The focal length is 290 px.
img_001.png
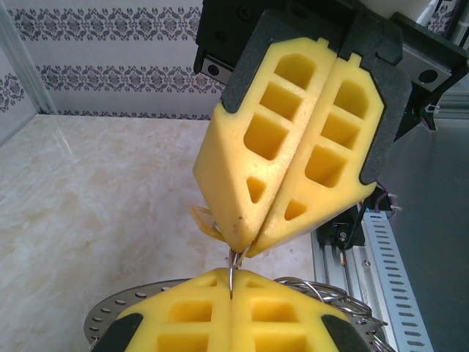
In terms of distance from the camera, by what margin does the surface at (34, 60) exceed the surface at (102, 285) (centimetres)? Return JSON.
{"value_cm": 34.6}
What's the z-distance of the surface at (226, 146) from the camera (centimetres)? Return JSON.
{"value_cm": 7.9}
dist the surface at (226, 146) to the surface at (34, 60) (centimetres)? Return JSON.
{"value_cm": 90.7}
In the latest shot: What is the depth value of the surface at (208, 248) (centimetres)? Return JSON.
{"value_cm": 45.2}
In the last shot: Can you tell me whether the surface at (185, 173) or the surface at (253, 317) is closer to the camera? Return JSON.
{"value": "surface at (253, 317)"}
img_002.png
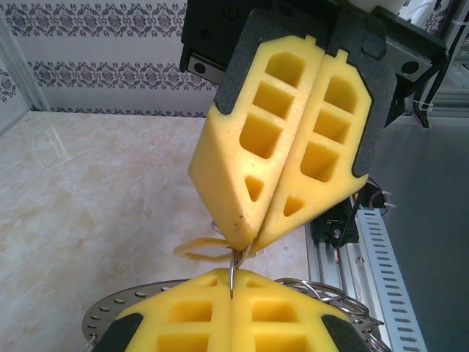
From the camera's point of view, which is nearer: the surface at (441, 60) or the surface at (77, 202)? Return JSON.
{"value": "surface at (441, 60)"}
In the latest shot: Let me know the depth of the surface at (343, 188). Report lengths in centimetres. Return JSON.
{"value_cm": 8.5}
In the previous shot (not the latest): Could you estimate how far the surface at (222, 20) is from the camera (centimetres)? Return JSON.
{"value_cm": 11.6}
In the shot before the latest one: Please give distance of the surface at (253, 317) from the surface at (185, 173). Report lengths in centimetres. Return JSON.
{"value_cm": 52.1}
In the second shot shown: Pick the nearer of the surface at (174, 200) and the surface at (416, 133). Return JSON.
{"value": "surface at (174, 200)"}
